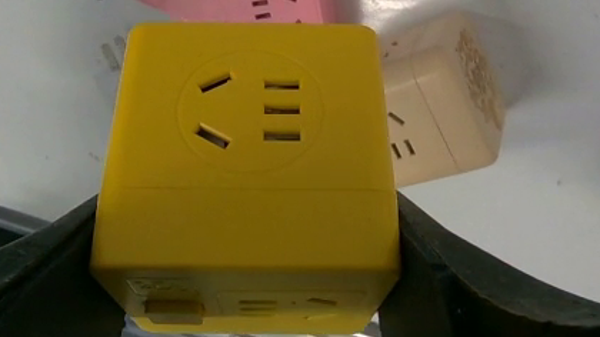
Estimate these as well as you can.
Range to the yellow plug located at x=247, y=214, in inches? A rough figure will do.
4 inches
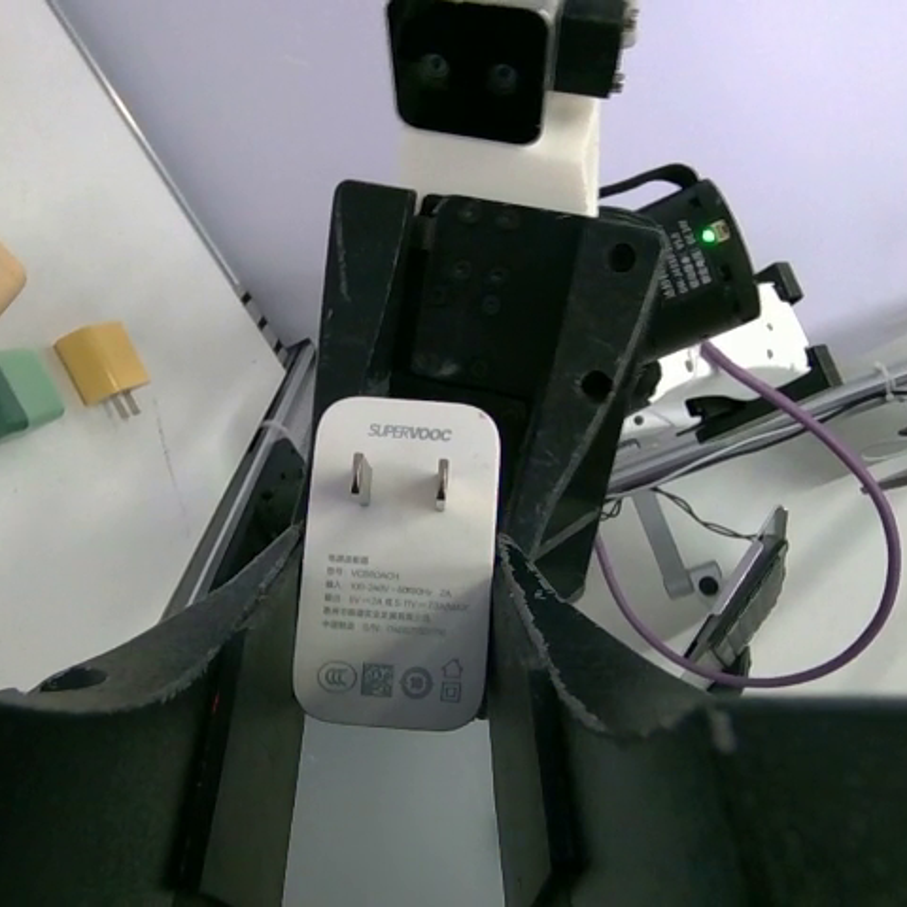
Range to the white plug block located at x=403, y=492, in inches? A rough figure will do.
5 inches
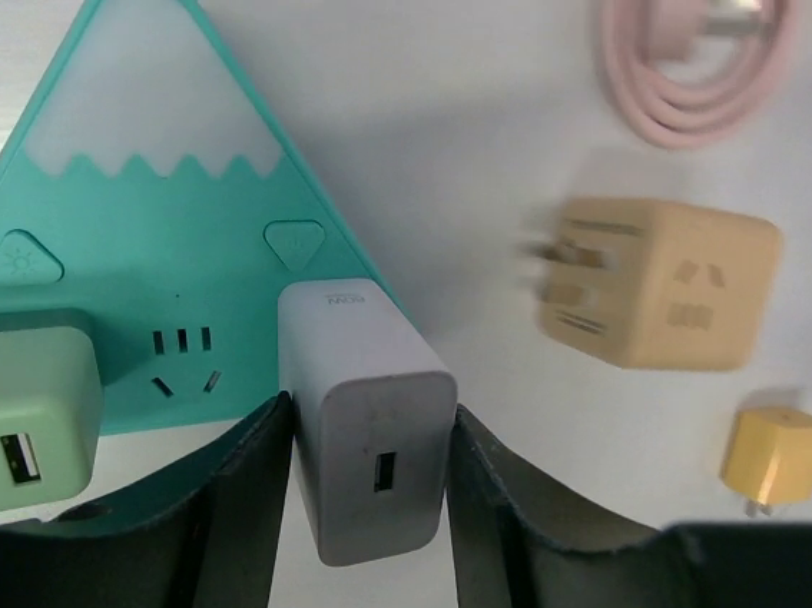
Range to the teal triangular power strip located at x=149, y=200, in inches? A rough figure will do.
6 inches
